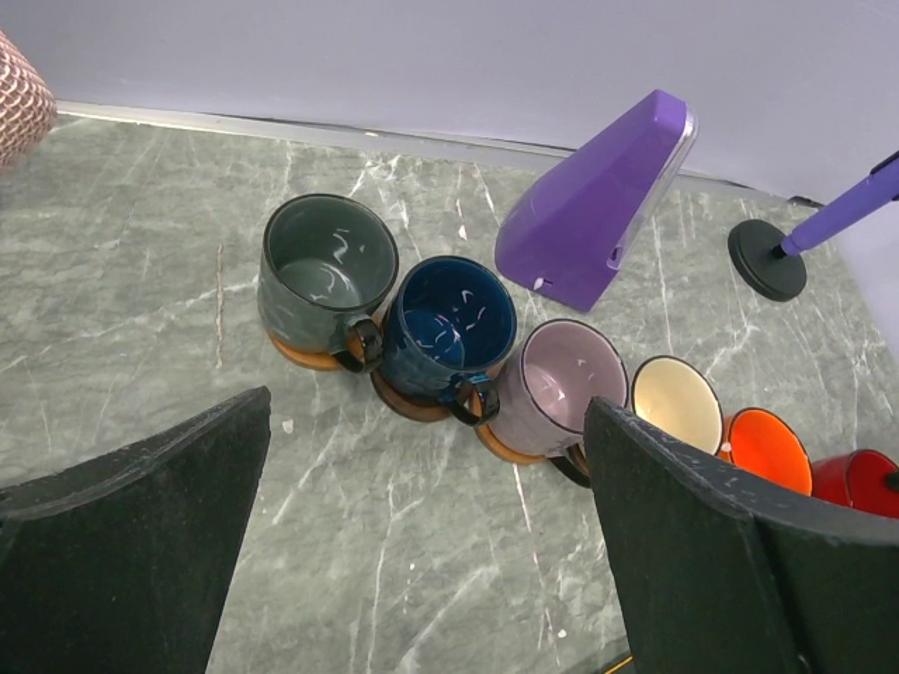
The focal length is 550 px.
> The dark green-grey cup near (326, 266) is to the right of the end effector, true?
No.
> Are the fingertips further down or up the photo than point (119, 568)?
Up.
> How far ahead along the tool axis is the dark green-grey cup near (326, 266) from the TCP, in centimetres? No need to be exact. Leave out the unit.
24
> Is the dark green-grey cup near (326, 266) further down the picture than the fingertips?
No.
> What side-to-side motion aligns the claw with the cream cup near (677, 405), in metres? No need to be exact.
right by 0.19
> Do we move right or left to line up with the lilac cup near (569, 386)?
right
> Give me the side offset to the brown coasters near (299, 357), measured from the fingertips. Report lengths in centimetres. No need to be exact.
left by 11
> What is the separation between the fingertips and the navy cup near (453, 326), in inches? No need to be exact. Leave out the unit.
12
